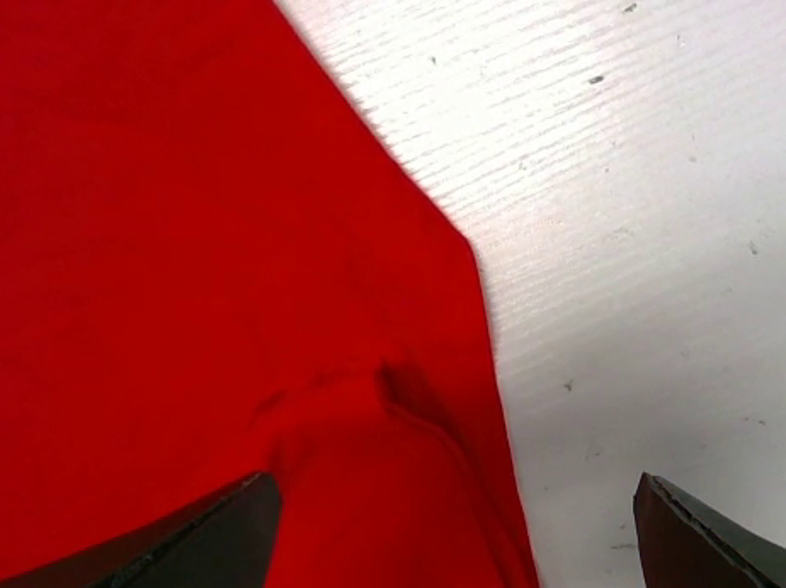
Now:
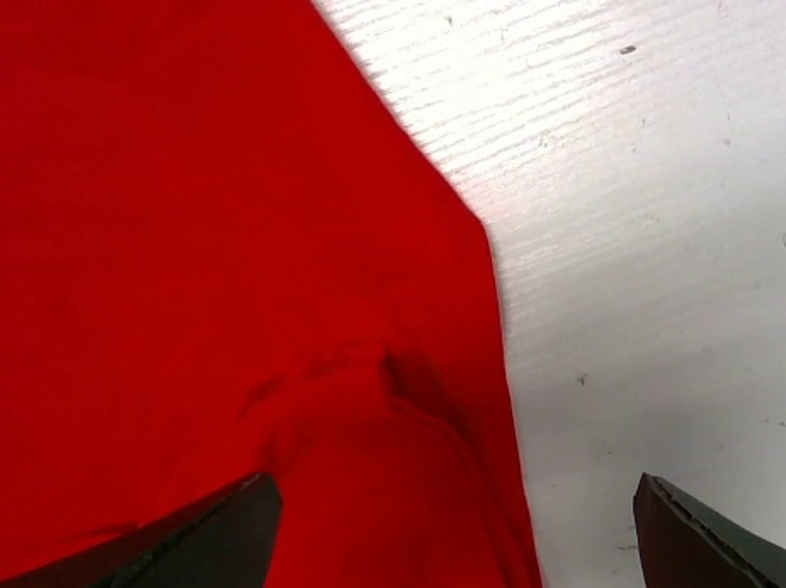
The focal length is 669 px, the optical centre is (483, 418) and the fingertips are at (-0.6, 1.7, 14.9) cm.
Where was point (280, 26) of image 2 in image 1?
[280, 71]
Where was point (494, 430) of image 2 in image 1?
[487, 437]
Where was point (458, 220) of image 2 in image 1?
[446, 240]
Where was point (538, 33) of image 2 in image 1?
[514, 68]
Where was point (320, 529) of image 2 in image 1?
[325, 536]
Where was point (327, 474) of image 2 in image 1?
[330, 483]
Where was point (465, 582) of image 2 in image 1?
[465, 583]
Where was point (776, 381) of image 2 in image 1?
[753, 381]
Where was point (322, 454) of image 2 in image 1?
[325, 464]
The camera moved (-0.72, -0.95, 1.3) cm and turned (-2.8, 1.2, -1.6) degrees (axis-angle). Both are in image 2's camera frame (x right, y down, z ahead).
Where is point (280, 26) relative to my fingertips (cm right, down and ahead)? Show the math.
Match in image 1: (280, 71)
Lens distortion: small
Corrected for the turn = (280, 71) rotated by (2.8, -1.2, 1.6) degrees = (269, 20)
Parallax in x = 269 - 280 = -11 px
Pixels from centre = 269 - 483 = -214 px
Depth = (focal length · move right - pixels from centre · move ahead) / parallax = (669 · (-0.72) - (-214) · 1.3) / (-11) = (-481.68 - (-278.2)) / (-11) = -203.48 / (-11) = 18.5 cm
Right of the camera ≈ -5.7 cm
Down from the camera ≈ -11.0 cm
Offset = (right, down, depth) - fingertips = (-5.7, -11.0, 18.5) - (-0.6, 1.7, 14.9) = (-5.1, -12.7, 3.6) cm
Between the fingers? no
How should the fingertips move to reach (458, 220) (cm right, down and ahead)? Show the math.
Match in image 1: (446, 240)
Lens distortion: small
Corrected for the turn = (446, 240) rotated by (2.8, -1.2, 1.6) degrees = (437, 203)
Parallax in x = 437 - 458 = -21 px
Pixels from centre = 437 - 483 = -46 px
Depth = (focal length · move right - pixels from centre · move ahead) / parallax = (669 · (-0.72) - (-46) · 1.3) / (-21) = (-481.68 - (-59.8)) / (-21) = -421.88 / (-21) = 20.1 cm
Right of the camera = (x - centre x) · depth / focal length = (458 - 483) · 20.1 / 669 = -0.8 cm
Down from the camera = (y - centre y) · depth / focal length = (220 - 418) · 20.1 / 669 = -5.9 cm
Offset = (right, down, depth) - fingertips = (-0.8, -5.9, 20.1) - (-0.6, 1.7, 14.9) = (-0.2, -7.6, 5.2) cm
Between the fingers? no
